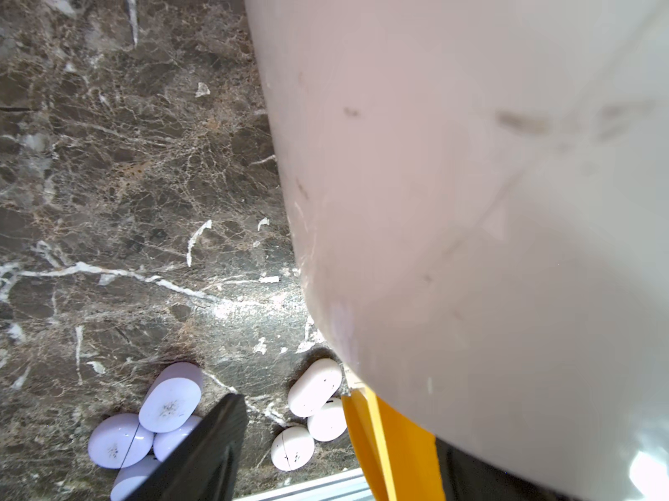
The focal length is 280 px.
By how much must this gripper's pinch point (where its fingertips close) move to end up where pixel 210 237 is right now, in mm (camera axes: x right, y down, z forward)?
(-105, -60, 141)

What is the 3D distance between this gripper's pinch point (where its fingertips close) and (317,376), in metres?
0.209

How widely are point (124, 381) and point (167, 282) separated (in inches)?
3.94

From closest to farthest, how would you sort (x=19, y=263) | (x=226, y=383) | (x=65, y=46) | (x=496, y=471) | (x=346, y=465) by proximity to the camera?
1. (x=496, y=471)
2. (x=65, y=46)
3. (x=19, y=263)
4. (x=226, y=383)
5. (x=346, y=465)

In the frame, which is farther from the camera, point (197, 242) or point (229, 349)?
point (229, 349)

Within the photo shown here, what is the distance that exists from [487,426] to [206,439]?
0.075 metres

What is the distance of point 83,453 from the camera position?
0.268 meters

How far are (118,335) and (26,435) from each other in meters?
0.119

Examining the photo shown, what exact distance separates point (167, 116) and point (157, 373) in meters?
0.210

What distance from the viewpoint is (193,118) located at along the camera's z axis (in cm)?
20.6

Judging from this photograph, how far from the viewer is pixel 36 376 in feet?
0.768

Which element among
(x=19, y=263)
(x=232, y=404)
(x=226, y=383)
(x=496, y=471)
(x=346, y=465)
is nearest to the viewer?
(x=496, y=471)

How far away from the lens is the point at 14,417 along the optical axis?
23.9cm

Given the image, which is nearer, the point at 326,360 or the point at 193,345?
the point at 193,345

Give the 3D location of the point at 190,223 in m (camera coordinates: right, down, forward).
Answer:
(-0.116, -0.020, 0.228)

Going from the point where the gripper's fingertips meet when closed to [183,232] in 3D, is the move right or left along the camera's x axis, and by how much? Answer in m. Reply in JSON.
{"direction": "left", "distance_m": 0.124}

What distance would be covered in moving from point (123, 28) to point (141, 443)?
1.020ft

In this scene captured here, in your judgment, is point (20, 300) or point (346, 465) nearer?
point (20, 300)

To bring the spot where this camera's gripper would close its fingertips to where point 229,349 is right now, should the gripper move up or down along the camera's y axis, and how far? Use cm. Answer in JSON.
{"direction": "down", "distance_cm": 3.9}

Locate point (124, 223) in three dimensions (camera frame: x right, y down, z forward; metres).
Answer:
(-0.159, -0.019, 0.216)

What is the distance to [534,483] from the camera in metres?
0.060

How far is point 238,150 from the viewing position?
22.1 centimetres

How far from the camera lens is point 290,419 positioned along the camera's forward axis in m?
0.325

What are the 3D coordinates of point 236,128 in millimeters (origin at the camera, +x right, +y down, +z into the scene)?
(-75, -87, 216)

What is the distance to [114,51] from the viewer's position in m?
0.183

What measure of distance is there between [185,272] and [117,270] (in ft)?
0.158

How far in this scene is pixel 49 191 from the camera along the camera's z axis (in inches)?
7.76
